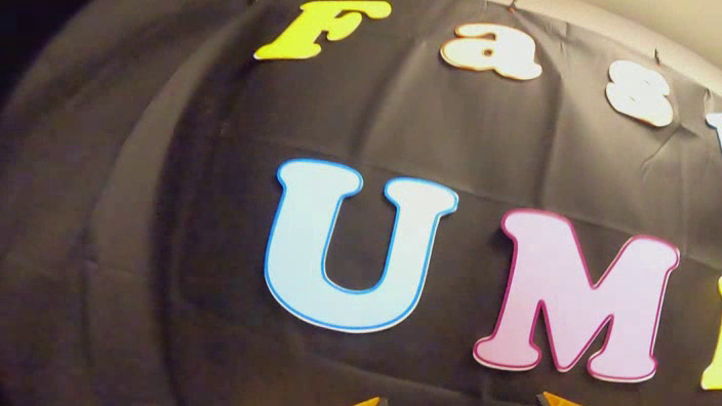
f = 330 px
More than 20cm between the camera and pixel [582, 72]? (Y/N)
Y
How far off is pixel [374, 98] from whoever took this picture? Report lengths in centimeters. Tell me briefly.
The distance from the camera to pixel [374, 98] is 52.2cm.
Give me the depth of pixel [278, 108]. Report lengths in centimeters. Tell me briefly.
In this image, the depth of pixel [278, 108] is roughly 55.0cm.
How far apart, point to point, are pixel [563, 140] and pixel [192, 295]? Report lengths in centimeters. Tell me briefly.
Measured in 3D, the distance from pixel [563, 140] to pixel [192, 295] is 66.6cm.
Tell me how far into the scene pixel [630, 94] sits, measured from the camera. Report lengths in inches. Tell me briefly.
Looking through the camera, pixel [630, 94] is about 18.1in away.
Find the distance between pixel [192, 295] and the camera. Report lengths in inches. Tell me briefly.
From the viewpoint of this photo, pixel [192, 295] is 18.8in away.
